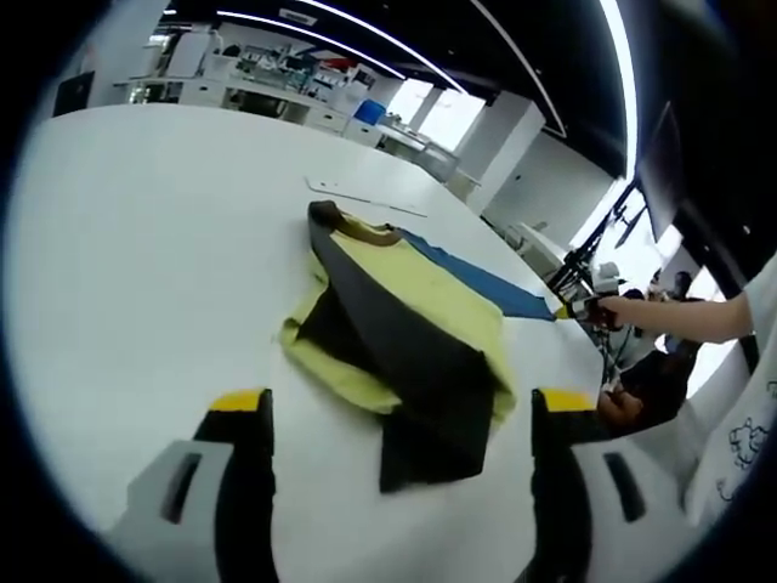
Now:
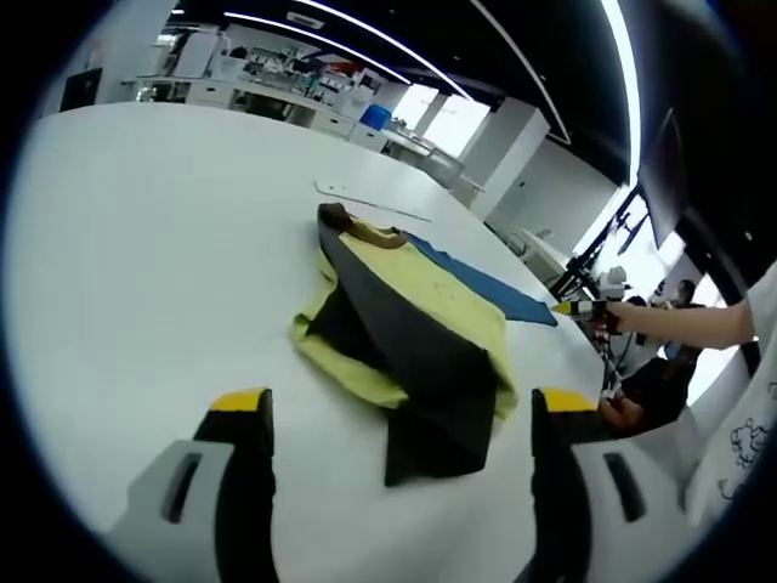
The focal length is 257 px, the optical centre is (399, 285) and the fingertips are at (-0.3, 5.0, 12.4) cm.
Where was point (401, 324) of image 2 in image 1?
[394, 326]
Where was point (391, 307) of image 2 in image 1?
[384, 308]
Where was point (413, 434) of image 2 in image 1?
[408, 439]
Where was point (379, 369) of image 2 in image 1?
[372, 374]
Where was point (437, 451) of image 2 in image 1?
[433, 456]
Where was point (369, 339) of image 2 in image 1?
[361, 342]
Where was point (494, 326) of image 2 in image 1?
[491, 324]
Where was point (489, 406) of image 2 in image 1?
[487, 408]
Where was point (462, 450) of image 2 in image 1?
[459, 454]
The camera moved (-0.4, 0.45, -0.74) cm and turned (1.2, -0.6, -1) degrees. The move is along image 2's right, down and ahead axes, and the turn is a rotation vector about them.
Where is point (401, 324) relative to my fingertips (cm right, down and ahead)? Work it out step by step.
In image 1: (394, 326)
Lens distortion: small
Corrected for the turn = (394, 326) rotated by (-1.2, 0.6, 1) degrees = (396, 331)
Parallax in y = 331 − 324 = 7 px, too small to triangulate
Depth by eye ≈ 20.1 cm
Right of the camera = (x − centre x) × depth / focal length = (401 − 399) × 20.1 / 257 = 0.2 cm
Down from the camera = (y − centre y) × depth / focal length = (324 − 285) × 20.1 / 257 = 3.1 cm
From the fingertips = (right, down, depth) − fingertips = (0.2, 3.1, 20.1) − (-0.3, 5.0, 12.4) = (0.5, -1.9, 7.7) cm
Between the fingers? no
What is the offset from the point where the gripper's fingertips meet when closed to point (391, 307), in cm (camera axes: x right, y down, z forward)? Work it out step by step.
In image 1: (384, 308)
Lens distortion: small
Corrected for the turn = (384, 308) rotated by (-1.2, 0.6, 1) degrees = (386, 313)
Parallax in y = 313 − 307 = 6 px, too small to triangulate
Depth by eye ≈ 21.6 cm
Right of the camera = (x − centre x) × depth / focal length = (391 − 399) × 21.6 / 257 = -0.7 cm
Down from the camera = (y − centre y) × depth / focal length = (307 − 285) × 21.6 / 257 = 1.8 cm
From the fingertips = (right, down, depth) − fingertips = (-0.7, 1.8, 21.6) − (-0.3, 5.0, 12.4) = (-0.4, -3.2, 9.2) cm
Between the fingers? no
